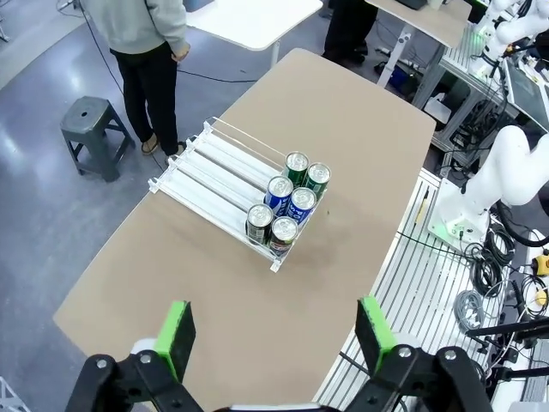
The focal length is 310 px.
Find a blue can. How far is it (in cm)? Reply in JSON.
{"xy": [280, 186], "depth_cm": 62.9}
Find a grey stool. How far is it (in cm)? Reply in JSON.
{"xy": [88, 118], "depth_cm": 138.8}
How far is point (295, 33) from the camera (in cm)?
257.5
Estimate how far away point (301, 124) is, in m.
0.891
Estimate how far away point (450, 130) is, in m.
1.855
